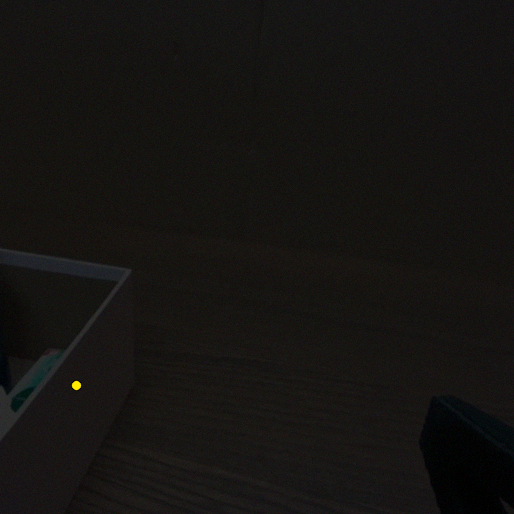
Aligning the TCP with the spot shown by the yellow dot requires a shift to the left.
